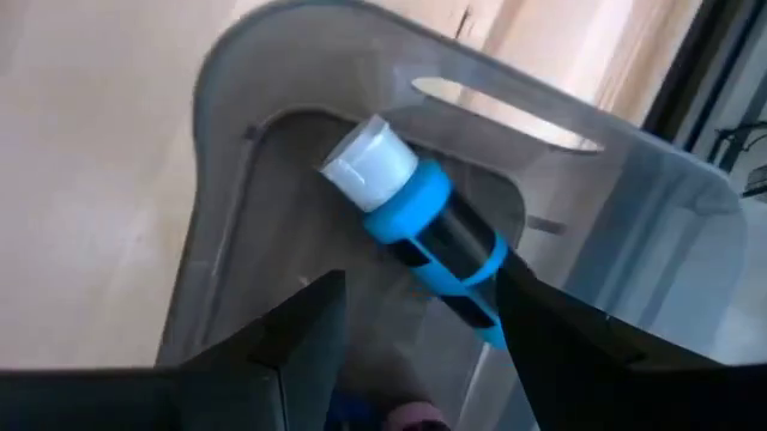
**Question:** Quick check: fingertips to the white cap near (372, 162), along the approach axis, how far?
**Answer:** 2.1 centimetres

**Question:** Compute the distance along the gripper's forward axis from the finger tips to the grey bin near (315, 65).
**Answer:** 5.4 centimetres

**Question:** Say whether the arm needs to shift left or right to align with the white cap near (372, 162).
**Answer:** left

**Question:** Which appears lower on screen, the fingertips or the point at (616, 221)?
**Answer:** the fingertips

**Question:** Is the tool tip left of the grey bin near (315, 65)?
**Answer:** nope

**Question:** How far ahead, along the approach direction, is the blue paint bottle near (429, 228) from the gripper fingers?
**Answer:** 1.9 centimetres

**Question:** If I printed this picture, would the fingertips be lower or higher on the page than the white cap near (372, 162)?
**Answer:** lower

